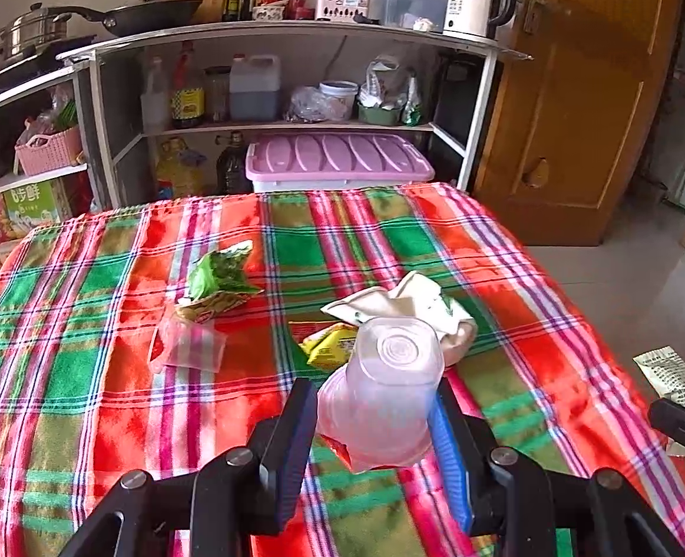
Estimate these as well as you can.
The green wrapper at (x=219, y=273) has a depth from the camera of 24 centimeters.
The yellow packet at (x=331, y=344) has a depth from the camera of 21 centimeters.
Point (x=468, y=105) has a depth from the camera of 101 centimeters.
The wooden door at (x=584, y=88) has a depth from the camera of 91 centimeters.
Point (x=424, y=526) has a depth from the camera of 15 centimeters.
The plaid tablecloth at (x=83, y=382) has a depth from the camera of 20 centimeters.
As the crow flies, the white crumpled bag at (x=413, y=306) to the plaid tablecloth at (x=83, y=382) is 25 centimeters.
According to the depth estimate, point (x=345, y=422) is 11 centimeters from the camera.
